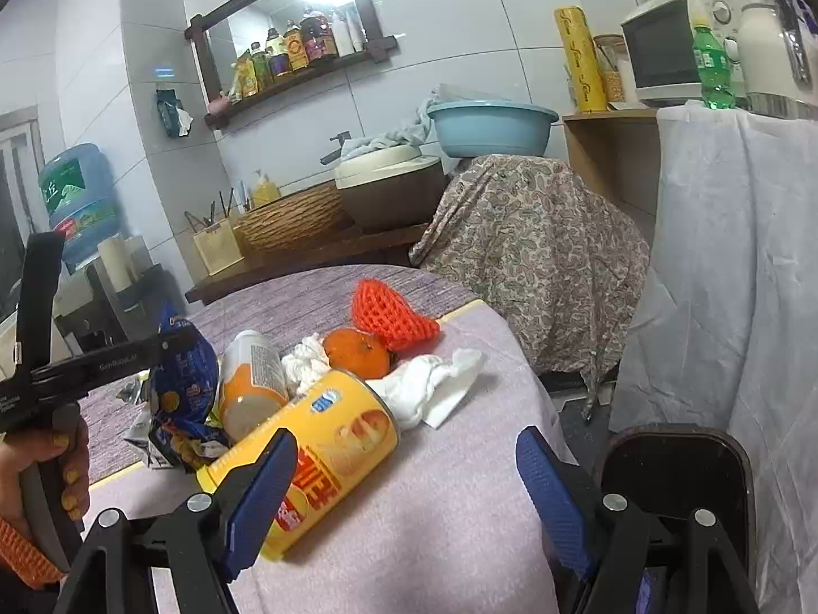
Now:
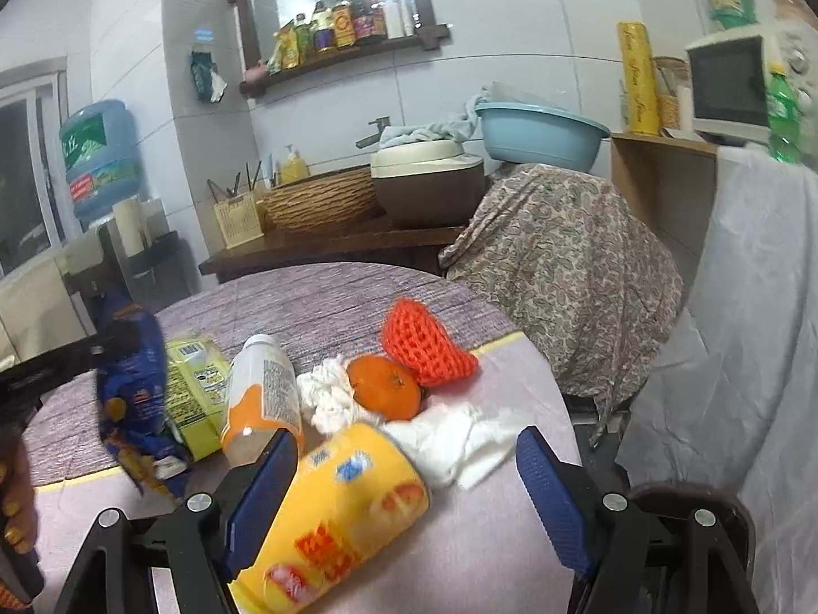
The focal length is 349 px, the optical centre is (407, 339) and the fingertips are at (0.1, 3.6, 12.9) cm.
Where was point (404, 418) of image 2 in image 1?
[375, 377]
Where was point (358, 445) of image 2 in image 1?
[329, 385]
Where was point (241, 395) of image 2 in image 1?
[233, 372]
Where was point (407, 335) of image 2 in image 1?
[370, 306]
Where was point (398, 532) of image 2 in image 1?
[373, 463]
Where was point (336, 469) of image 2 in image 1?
[311, 405]
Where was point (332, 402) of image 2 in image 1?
[312, 375]
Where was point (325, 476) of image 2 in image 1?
[302, 410]
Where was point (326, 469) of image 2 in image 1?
[303, 405]
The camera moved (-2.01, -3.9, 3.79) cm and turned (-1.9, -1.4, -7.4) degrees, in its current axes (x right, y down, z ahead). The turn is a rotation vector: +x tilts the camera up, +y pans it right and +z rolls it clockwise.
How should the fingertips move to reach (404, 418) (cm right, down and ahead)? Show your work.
In image 1: (375, 377)
Lens distortion: small
With the camera's turn undone = (375, 377) rotated by (1.9, 1.4, 7.4) degrees = (380, 361)
Disparity in y = 361 - 418 = -57 px
Pixels from centre = 361 - 339 = 22 px
Depth = (focal length · move down - pixels from centre · move ahead) / disparity = (349 · (-3.9) - 22 · 3.79) / (-57) = (-1361.1 - 83.38) / (-57) = -1444.48 / (-57) = 25.3 cm
Right of the camera = (x - centre x) · depth / focal length = (404 - 407) · 25.3 / 349 = -0.2 cm
Down from the camera = (y - centre y) · depth / focal length = (418 - 339) · 25.3 / 349 = 5.7 cm
Offset = (right, down, depth) - fingertips = (-0.2, 5.7, 25.3) - (0.1, 3.6, 12.9) = (-0.3, 2.1, 12.4) cm
Would closing now pinch that exact spot? no
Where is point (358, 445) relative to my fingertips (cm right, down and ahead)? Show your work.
In image 1: (329, 385)
Lens distortion: small
With the camera's turn undone = (329, 385) rotated by (1.9, 1.4, 7.4) degrees = (334, 363)
Disparity in y = 363 - 445 = -82 px
Pixels from centre = 363 - 339 = 24 px
Depth = (focal length · move down - pixels from centre · move ahead) / disparity = (349 · (-3.9) - 24 · 3.79) / (-82) = (-1361.1 - 90.96) / (-82) = -1452.06 / (-82) = 17.7 cm
Right of the camera ≈ -2.6 cm
Down from the camera ≈ 5.6 cm
Offset = (right, down, depth) - fingertips = (-2.6, 5.6, 17.7) - (0.1, 3.6, 12.9) = (-2.7, 2.0, 4.8) cm
Would closing now pinch that exact spot? no
